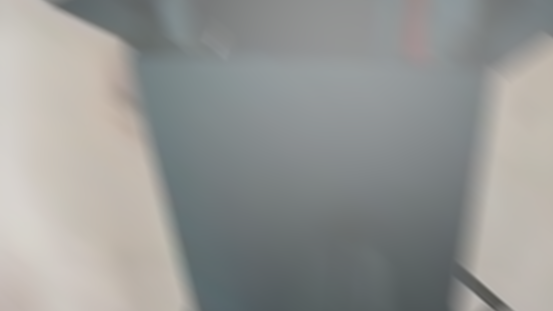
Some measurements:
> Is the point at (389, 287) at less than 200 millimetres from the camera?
Yes
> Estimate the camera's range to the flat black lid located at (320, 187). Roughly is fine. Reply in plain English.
99 millimetres or so.
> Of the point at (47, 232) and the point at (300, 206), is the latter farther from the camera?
No
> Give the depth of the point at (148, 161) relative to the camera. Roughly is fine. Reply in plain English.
It's about 169 millimetres away.
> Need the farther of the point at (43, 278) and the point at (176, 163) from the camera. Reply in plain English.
The point at (43, 278) is the more distant one.
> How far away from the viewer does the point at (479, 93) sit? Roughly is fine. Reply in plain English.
Roughly 83 millimetres.
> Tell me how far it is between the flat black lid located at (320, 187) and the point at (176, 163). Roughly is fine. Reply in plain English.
My estimate is 23 millimetres.
